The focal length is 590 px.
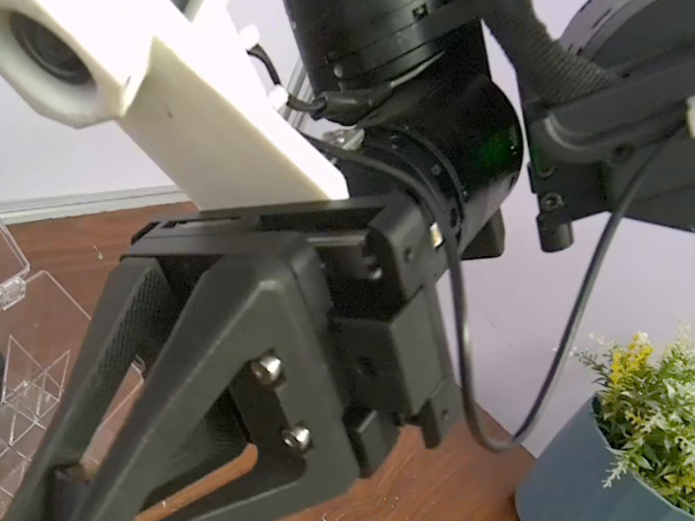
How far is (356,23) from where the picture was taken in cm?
19.9

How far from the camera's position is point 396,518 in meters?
0.500

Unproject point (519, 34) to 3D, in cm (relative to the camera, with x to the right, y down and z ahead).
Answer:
(4.5, -5.5, 19.4)

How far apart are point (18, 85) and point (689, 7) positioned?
162 mm

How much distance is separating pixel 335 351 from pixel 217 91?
60mm

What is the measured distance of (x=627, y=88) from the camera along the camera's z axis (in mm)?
179

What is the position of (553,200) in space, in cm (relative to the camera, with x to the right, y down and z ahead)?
(5.9, -1.4, 19.9)

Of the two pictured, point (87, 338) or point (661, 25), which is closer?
point (87, 338)

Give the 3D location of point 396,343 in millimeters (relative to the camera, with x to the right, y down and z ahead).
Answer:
(11, 19, 142)

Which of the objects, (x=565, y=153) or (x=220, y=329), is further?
(x=565, y=153)

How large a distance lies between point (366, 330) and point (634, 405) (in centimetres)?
44.0

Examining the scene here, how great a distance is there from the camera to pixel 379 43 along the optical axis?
199mm

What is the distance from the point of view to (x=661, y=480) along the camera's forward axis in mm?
500

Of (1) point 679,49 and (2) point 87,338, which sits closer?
(2) point 87,338

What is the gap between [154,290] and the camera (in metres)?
0.160

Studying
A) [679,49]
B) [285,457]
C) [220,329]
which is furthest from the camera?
[679,49]

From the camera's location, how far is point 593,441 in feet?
1.681

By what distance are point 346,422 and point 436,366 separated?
0.086ft

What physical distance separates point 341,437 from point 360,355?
21mm

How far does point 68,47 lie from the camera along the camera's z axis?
0.379 ft

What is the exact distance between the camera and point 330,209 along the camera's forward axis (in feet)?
0.494

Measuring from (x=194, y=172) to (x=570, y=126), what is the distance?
10.4 centimetres

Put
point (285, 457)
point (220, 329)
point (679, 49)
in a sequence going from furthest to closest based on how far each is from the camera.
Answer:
point (679, 49), point (285, 457), point (220, 329)
